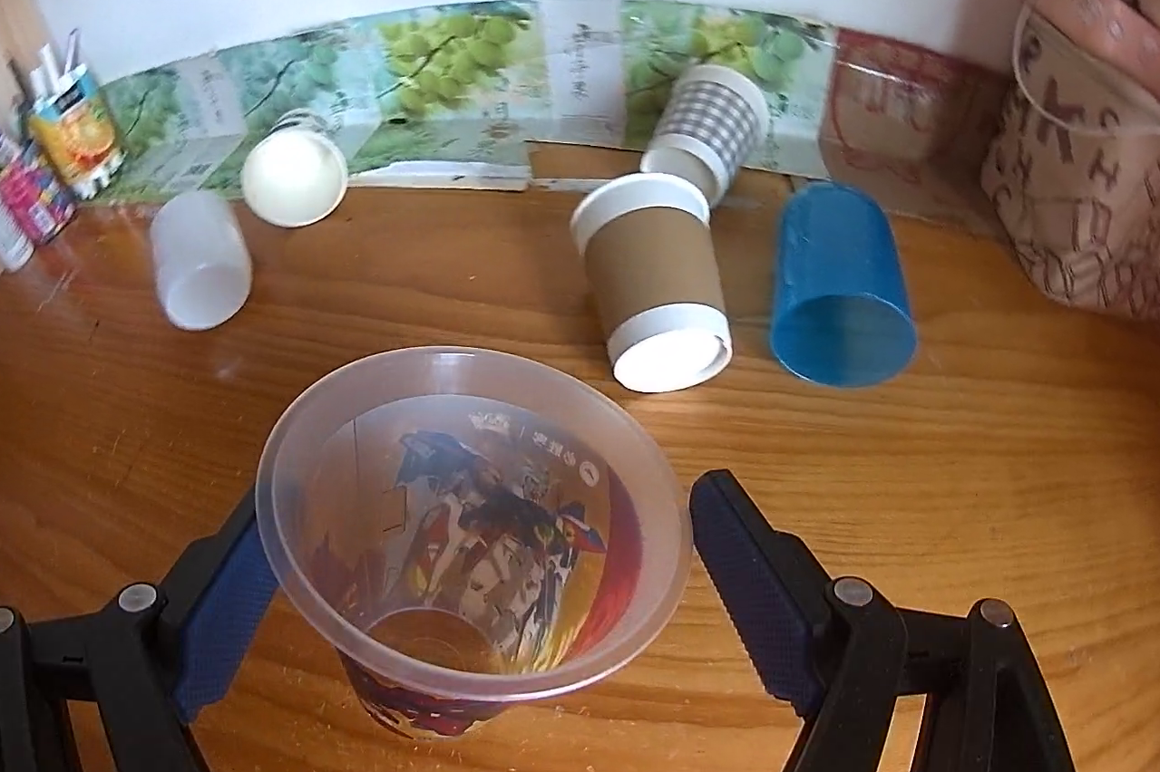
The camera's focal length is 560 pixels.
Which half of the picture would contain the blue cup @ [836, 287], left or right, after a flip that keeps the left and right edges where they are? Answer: right
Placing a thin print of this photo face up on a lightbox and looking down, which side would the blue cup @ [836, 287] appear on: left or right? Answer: right
